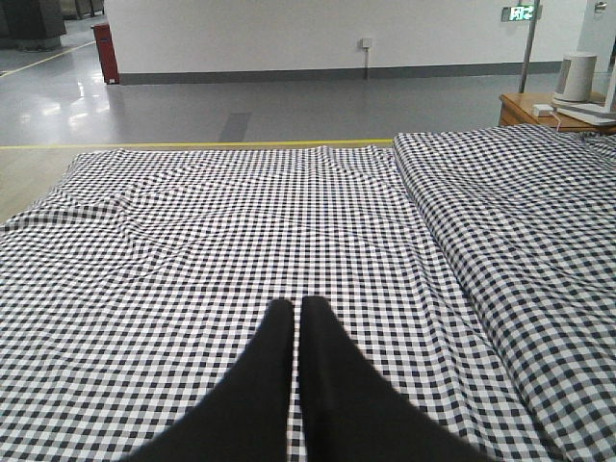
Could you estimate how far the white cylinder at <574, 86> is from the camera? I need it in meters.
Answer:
1.833
